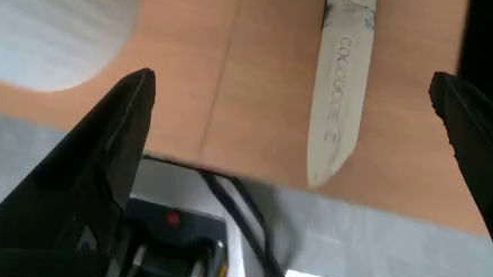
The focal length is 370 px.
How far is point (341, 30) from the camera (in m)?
0.32
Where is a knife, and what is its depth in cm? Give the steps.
Pixel: (349, 21)
Edge pixels: (322, 33), (372, 41)
Size in pixels = √((372 − 322)² + (41 − 33)²) = 51 px
Real size ≈ 4.3 cm
Depth = focal length × real size / size in pixels = 370 × 4.3 / 51 = 31.2 cm
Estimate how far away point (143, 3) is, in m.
0.36
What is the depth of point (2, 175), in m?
1.22
